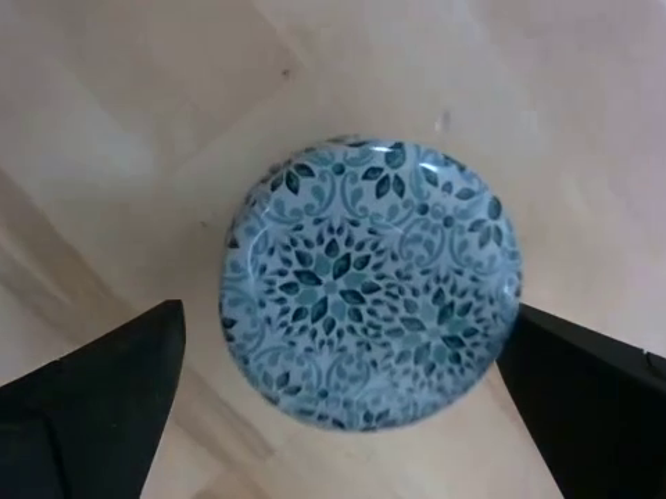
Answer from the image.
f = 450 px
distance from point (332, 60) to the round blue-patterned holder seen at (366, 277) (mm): 59
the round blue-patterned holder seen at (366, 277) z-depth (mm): 89
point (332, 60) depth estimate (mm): 113
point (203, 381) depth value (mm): 129
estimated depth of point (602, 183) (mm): 136
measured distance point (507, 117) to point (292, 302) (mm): 81
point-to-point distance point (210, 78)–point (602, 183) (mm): 114
